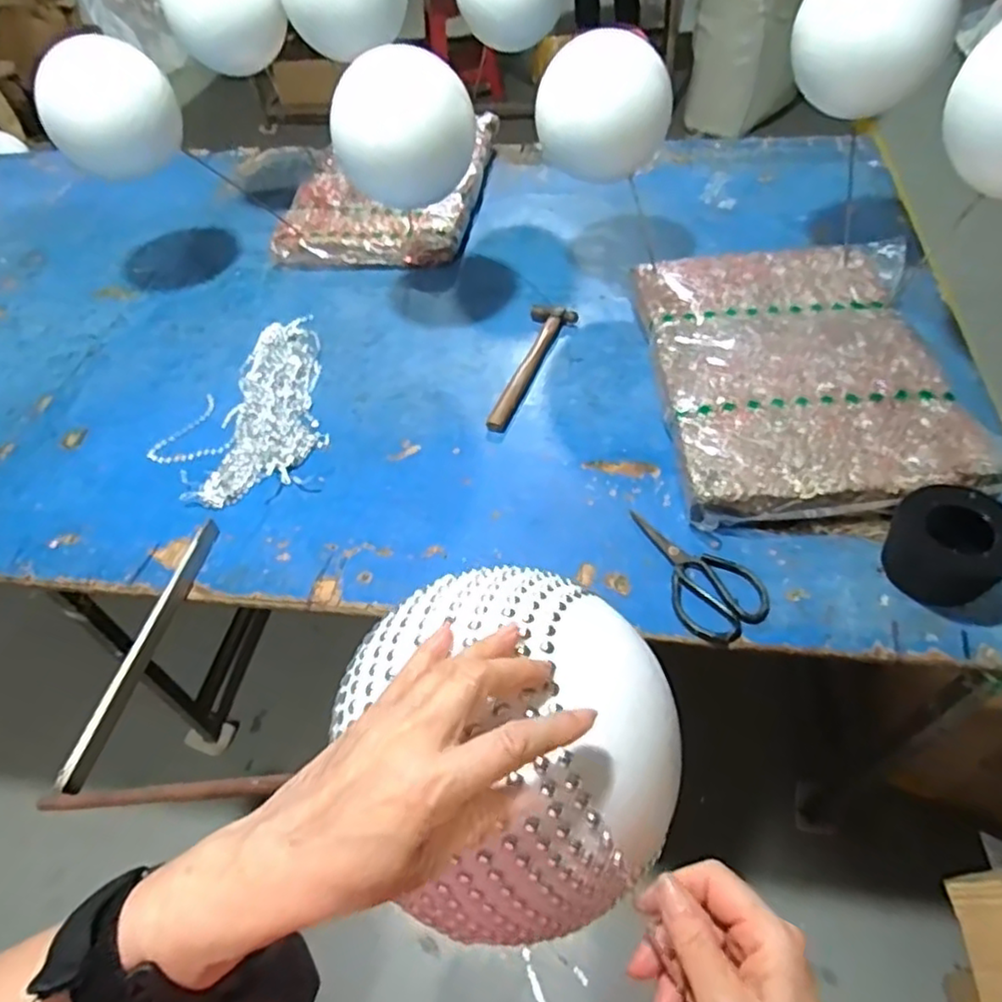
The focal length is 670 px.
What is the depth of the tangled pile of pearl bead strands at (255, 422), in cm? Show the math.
Endpoints: (320, 350), (181, 498)
True span ~ 29.7 cm
Span in pixels = sqrt((320 - 181)**2 + (498 - 350)**2) = 203 px
Depth = focal length * true span / span in pixels = 670 * 29.7 / 203 = 98.0 cm
